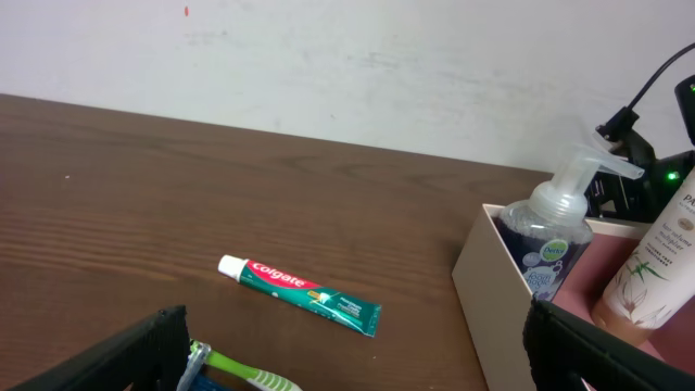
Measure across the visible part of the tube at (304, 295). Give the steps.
Real size ≈ 14.6 cm
Edges: (218, 265), (377, 321)
Apparent size = sqrt((377 - 218)^2 + (321 - 265)^2) = 169 px
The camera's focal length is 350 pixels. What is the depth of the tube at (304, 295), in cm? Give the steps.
Distance = focal length * real size / apparent size = 350 * 14.6 / 169 = 30.2 cm
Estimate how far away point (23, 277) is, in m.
0.28
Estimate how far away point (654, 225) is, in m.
0.30
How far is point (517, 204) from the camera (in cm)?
30.7
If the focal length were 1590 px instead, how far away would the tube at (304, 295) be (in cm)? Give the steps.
Distance = focal length * real size / apparent size = 1590 * 14.6 / 169 = 137.4 cm
